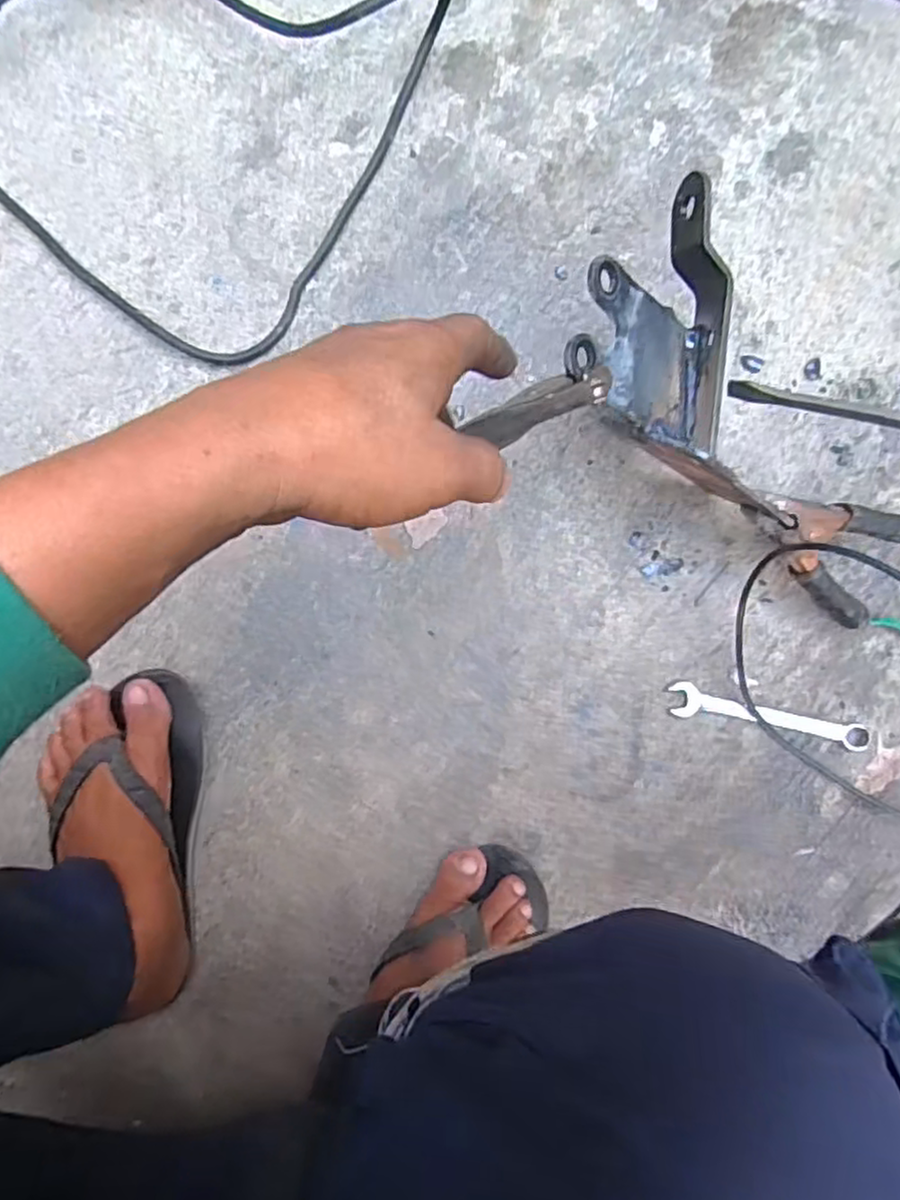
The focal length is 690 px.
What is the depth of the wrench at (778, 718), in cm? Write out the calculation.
Opposite edges: (665, 692), (869, 732)
Physical span across the view ≈ 16.4 cm
Apparent span = sqrt((869 - 665)^2 + (732 - 692)^2) = 208 px
Depth = focal length * physical span / apparent span = 690 * 16.4 / 208 = 54.4 cm
